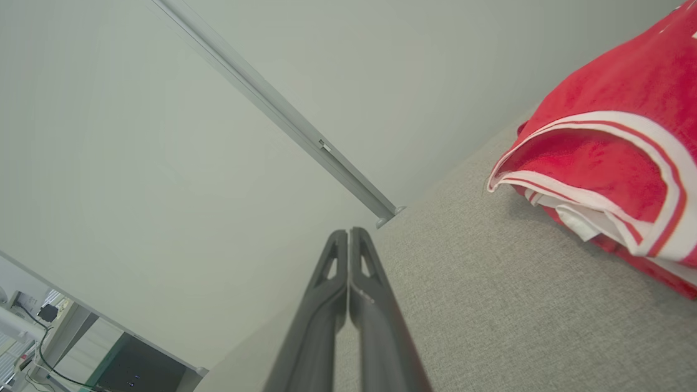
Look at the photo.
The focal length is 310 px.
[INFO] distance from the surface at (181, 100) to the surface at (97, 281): 734 mm
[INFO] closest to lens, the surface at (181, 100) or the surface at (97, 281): the surface at (181, 100)
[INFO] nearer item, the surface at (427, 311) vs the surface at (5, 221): the surface at (427, 311)
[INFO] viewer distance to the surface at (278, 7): 618 mm
